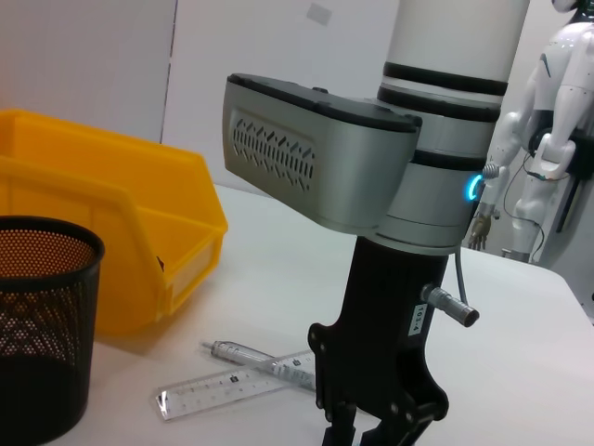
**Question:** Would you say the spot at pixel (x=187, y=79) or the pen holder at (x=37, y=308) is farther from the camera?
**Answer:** spot at pixel (x=187, y=79)

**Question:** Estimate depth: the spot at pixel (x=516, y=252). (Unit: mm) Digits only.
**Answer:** 1798

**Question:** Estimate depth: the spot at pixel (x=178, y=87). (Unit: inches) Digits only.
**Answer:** 32.1

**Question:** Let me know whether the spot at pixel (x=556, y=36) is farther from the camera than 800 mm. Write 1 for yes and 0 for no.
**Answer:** 1

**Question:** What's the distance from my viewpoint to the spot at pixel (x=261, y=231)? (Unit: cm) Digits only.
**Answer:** 69.2

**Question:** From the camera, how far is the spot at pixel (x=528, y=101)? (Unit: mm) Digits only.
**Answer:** 1998

